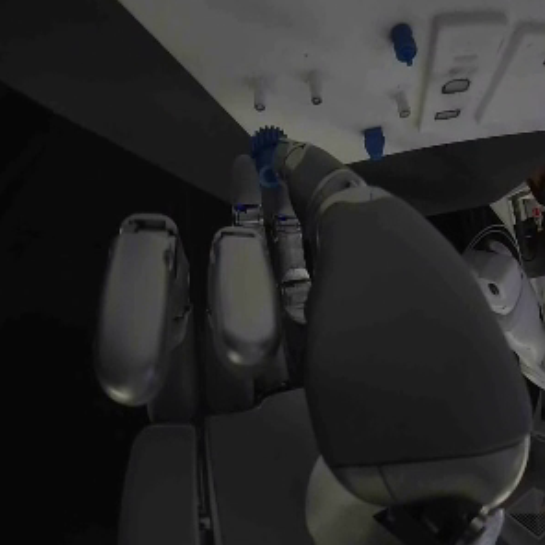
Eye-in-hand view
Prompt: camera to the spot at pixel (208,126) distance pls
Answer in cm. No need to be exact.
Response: Maybe 20 centimeters.

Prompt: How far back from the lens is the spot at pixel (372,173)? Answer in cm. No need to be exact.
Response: It's roughly 31 centimeters from the lens.

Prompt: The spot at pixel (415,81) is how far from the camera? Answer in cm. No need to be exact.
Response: 15 centimeters.

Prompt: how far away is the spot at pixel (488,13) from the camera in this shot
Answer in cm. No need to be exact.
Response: Depth: 8 centimeters.

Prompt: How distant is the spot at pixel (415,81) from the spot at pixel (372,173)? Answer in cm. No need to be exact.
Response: It comes to 17 centimeters.

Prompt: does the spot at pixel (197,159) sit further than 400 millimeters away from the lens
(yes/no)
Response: no

